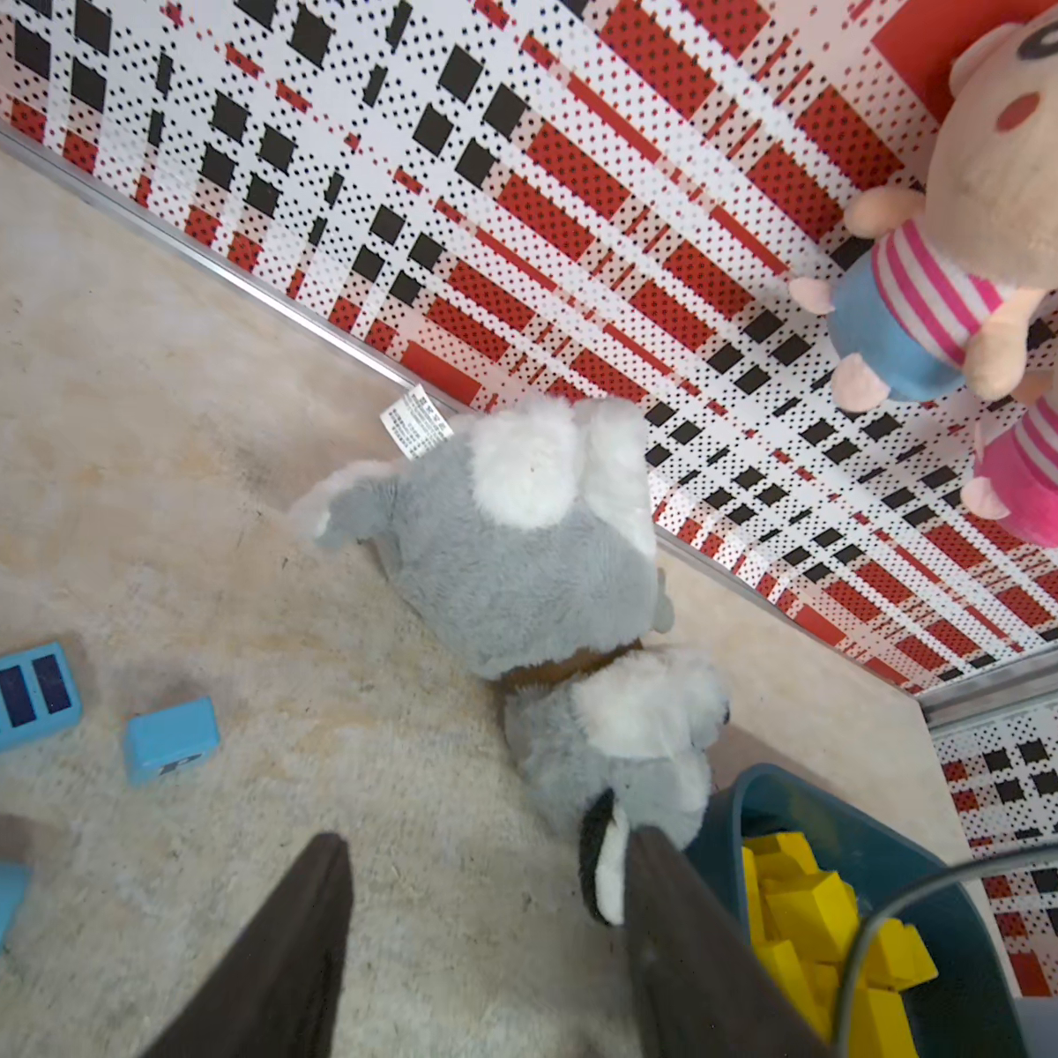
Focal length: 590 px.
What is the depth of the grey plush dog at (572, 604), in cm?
27.7
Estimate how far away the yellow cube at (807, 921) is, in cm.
30.2
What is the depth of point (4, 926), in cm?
17.6
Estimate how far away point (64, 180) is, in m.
0.379
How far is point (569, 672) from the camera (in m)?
0.293
